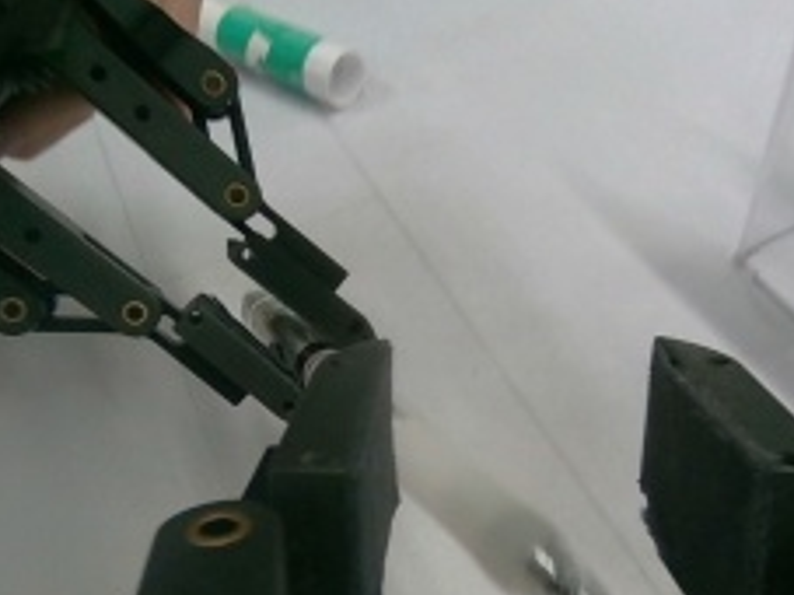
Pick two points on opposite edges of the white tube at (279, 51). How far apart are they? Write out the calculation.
Physical size: about 2.4 cm
Endpoints: (269, 75), (292, 24)
Apparent size = sqrt((292 - 269)^2 + (75 - 24)^2) = 56 px
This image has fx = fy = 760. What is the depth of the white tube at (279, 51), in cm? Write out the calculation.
Depth = focal length * physical size / apparent size = 760 * 2.4 / 56 = 32.6 cm
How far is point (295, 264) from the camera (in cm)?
15.9
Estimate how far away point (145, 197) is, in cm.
31.0
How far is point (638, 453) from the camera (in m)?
0.22
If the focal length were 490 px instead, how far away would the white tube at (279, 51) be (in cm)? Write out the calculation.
Depth = focal length * physical size / apparent size = 490 * 2.4 / 56 = 21.0 cm
